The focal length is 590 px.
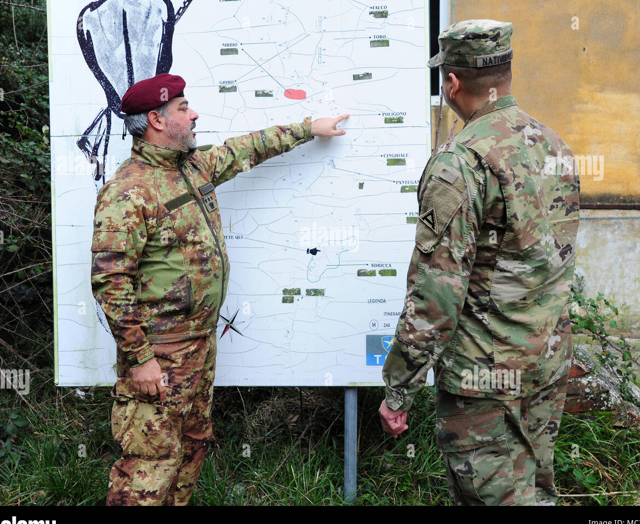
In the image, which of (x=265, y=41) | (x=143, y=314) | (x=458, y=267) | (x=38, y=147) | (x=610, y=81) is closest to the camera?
(x=458, y=267)

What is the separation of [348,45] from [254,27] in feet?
1.57

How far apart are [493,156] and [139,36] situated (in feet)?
6.46

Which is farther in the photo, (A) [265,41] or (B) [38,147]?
(B) [38,147]

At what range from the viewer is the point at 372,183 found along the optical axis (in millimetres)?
2858

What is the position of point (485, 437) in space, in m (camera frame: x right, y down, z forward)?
(0.56, 0.59, 1.96)

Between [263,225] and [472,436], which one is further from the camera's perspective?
[263,225]

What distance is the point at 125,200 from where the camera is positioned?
2.36 m

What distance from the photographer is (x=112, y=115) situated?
2981mm

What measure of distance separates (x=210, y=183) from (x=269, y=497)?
1612 millimetres

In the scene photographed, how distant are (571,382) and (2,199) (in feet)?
11.9

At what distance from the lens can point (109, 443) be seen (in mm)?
3467

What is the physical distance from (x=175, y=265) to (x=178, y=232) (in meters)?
0.14

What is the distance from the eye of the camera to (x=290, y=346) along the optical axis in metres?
2.94

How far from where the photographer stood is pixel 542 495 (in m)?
2.21

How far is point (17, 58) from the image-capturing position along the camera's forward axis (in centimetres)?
438

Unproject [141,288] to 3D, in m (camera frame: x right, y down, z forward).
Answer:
(-0.75, 0.11, 2.47)

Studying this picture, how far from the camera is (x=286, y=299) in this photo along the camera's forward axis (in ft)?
9.65

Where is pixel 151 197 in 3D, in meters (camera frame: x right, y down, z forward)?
(-0.69, -0.27, 2.43)

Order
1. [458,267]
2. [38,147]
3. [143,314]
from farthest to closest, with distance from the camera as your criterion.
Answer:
[38,147] → [143,314] → [458,267]

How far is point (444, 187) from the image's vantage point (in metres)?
1.90

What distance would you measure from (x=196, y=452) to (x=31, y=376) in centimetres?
167

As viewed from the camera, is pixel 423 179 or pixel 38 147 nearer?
pixel 423 179
